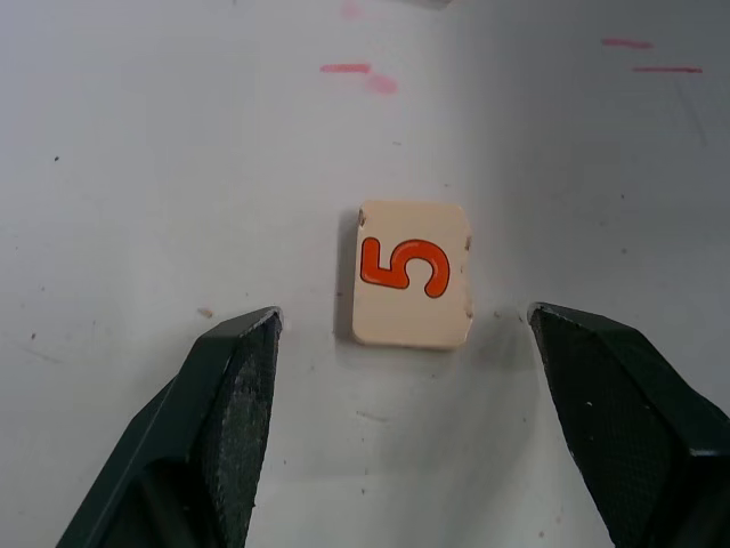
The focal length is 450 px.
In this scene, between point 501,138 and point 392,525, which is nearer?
point 392,525

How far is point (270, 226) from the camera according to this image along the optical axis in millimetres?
113

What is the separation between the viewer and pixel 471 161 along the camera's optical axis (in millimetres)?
123

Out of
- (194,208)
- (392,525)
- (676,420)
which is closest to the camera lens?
(676,420)

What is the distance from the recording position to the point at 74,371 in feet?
0.324

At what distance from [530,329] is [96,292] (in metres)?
0.104

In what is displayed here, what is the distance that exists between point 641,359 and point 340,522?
0.065 meters

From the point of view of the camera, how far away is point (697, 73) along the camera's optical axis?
13.9 cm

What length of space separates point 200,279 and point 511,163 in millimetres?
87

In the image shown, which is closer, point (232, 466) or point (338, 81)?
point (232, 466)

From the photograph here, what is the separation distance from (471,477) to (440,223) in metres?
0.058

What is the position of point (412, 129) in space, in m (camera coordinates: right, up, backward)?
(0.013, 0.040, -0.125)

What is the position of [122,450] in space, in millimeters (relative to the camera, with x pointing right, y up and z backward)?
(-33, -24, -60)

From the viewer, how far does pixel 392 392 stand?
101 millimetres

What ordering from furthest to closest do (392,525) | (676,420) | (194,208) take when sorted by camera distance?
(194,208) > (392,525) > (676,420)

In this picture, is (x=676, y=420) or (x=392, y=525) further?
(x=392, y=525)

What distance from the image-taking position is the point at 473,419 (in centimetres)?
10.0

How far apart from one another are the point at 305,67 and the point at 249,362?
90mm

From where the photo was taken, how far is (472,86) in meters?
0.131

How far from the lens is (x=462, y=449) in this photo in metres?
0.098

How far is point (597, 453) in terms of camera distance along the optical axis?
0.257 feet

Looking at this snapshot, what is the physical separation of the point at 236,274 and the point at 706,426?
3.66 inches

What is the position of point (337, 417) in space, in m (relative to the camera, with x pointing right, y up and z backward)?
(-0.006, -0.032, -0.098)
